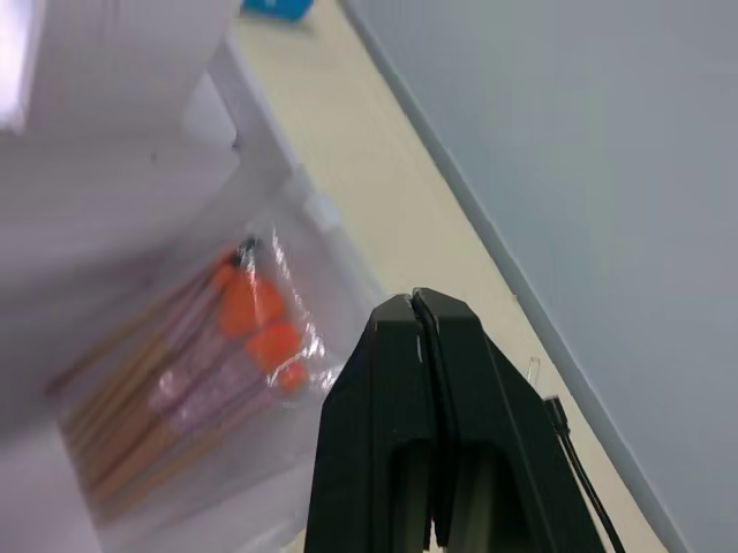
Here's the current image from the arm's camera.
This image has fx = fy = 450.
Input: closest to cam between the point at <135, 482> and the point at <445, 425>?
Output: point at <445, 425>
Input: Say the depth of the point at <466, 362>. [cm] Leave out the unit.
Output: 6.7
Input: What's the distance from my viewpoint to the point at <438, 460>, in cm? Leave out the unit.
Output: 6.2
Input: Would you say the point at <138, 474> is behind the point at <451, 331>, depth-wise, from the camera's view?
Output: Yep.
Input: Camera distance of the point at <502, 376>, in cm? Leave out the unit.
Output: 6.7
